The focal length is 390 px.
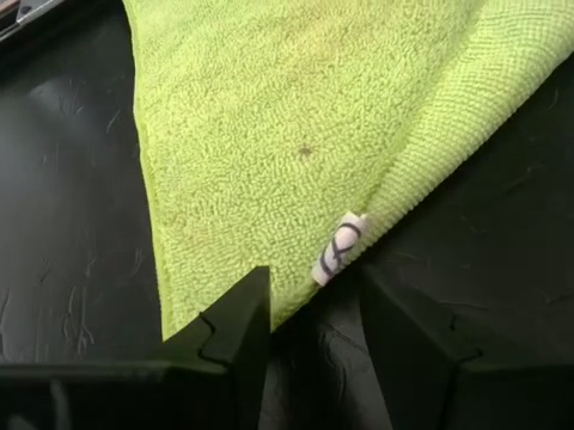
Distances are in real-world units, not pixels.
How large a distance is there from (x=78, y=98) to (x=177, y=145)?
0.092 meters

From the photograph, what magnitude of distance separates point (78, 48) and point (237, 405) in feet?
0.754

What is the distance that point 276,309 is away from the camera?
0.330ft

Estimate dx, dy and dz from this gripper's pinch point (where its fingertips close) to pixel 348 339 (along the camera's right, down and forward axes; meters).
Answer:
(0.009, 0.015, -0.002)

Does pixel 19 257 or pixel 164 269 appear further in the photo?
pixel 19 257

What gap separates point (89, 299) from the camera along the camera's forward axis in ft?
0.424

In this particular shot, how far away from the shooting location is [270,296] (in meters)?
0.101

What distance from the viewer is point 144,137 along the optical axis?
0.143 metres

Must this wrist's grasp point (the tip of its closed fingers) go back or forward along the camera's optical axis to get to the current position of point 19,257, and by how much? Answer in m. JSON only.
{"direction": "forward", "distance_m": 0.040}

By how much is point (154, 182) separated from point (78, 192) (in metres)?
0.048

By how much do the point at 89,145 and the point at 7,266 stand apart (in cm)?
6.0

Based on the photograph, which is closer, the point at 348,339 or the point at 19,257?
the point at 348,339

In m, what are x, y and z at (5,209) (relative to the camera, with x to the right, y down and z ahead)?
(-0.124, -0.002, 0.167)

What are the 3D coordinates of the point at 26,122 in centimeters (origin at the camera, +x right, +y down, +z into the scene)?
(-13.5, -4.8, 19.8)

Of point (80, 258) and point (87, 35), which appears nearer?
point (80, 258)

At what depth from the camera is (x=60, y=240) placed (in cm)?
14.7

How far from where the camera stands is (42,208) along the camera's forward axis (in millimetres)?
159

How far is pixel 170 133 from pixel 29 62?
0.157 meters

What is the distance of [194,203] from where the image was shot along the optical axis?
122 mm

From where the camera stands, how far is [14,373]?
3.5 cm

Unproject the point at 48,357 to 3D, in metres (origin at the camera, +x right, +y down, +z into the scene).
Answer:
(-0.078, 0.047, 0.123)

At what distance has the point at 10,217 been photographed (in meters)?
0.163

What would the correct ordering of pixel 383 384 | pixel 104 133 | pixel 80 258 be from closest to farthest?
1. pixel 383 384
2. pixel 80 258
3. pixel 104 133

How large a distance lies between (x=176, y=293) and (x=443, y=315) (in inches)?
2.79

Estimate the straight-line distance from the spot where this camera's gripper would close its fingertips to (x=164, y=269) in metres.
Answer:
0.046

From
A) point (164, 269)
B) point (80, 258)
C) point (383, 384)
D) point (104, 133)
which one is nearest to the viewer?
point (383, 384)

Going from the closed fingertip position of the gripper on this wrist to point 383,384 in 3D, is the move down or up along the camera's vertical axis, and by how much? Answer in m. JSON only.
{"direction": "down", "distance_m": 0.019}
